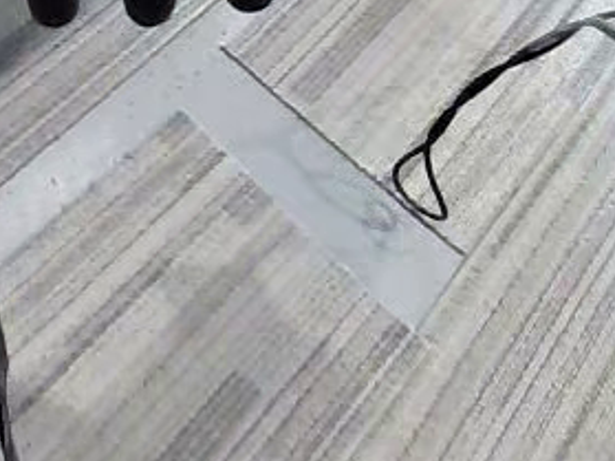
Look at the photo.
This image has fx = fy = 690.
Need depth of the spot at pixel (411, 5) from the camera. about 76.3 centimetres
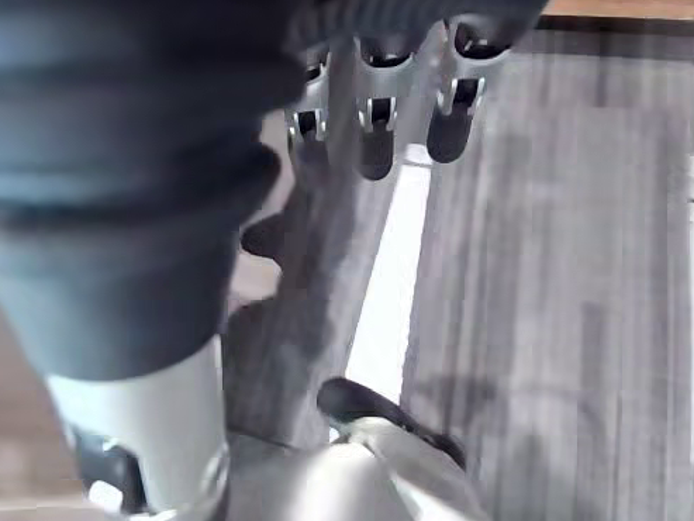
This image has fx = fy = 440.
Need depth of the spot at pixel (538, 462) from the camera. about 60.8 centimetres
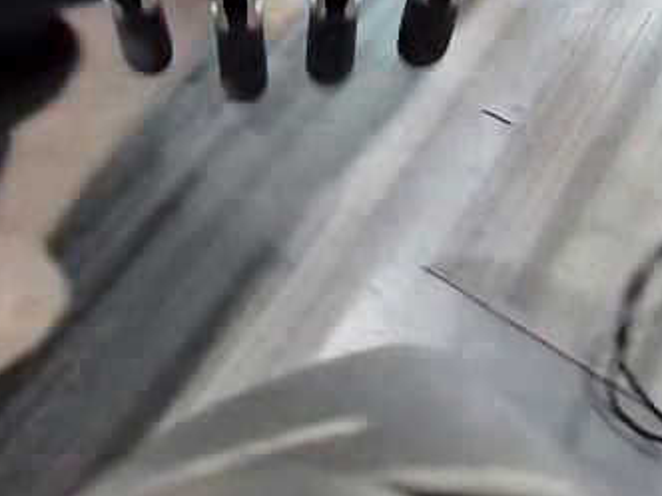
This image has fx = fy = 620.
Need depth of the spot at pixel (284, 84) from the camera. about 65.6 centimetres
